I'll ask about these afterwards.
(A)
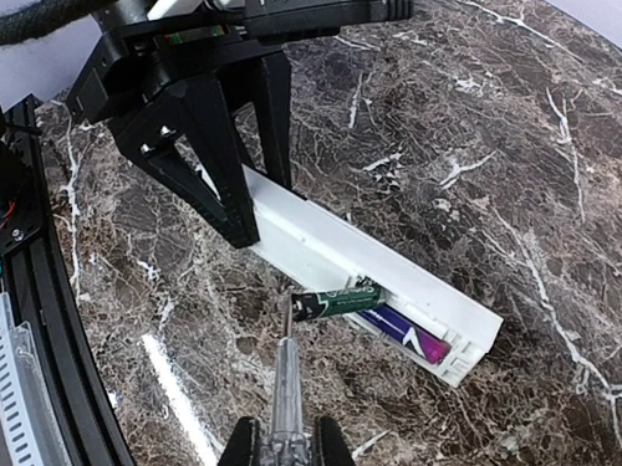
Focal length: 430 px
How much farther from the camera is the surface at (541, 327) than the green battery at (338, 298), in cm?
Depth difference is 13.8 centimeters.
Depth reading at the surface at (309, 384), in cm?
I'd estimate 30.1 centimeters.
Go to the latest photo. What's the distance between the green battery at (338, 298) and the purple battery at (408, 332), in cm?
3.4 centimeters or so.
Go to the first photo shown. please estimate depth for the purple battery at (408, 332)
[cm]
The depth is 16.4 centimeters.
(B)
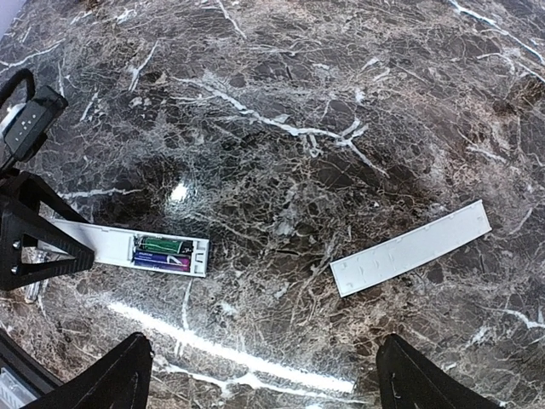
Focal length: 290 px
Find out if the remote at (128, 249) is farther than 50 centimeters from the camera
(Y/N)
N
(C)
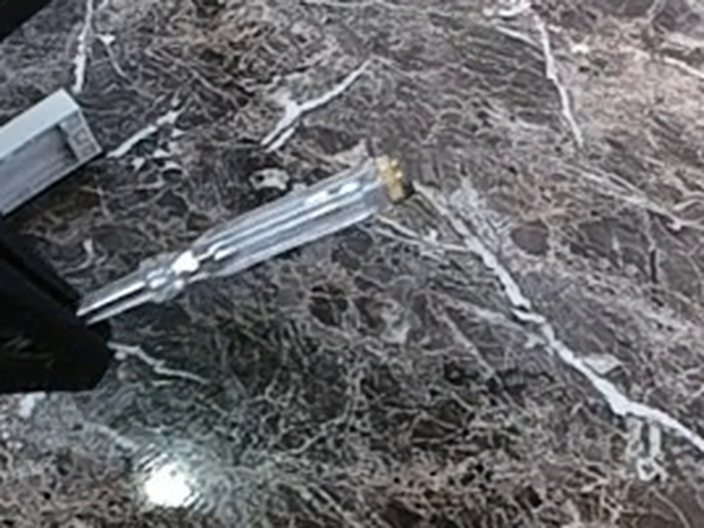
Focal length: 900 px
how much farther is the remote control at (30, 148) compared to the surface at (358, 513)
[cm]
The remote control at (30, 148) is 8.8 centimeters farther back.
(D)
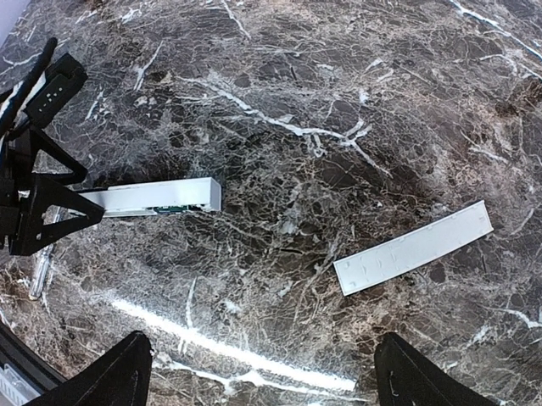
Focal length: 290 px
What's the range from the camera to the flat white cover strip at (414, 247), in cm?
The camera is 21.7 centimeters from the flat white cover strip at (414, 247).
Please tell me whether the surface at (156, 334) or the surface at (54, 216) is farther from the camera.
My answer is the surface at (54, 216).
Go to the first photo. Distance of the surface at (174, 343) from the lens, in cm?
It's 33.0 centimeters away.
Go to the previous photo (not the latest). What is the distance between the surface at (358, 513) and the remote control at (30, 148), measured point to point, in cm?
Roughly 21.6 centimeters in a straight line.
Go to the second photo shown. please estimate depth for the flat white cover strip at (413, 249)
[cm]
It's about 21.3 centimeters away.
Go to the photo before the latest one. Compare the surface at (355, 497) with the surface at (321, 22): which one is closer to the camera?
Should be the surface at (355, 497).
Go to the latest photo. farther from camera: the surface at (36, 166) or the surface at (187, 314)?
The surface at (36, 166) is farther.
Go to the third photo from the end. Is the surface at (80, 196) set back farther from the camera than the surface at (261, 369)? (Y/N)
Y
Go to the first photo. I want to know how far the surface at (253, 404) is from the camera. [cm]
About 29.8 centimeters from the camera.
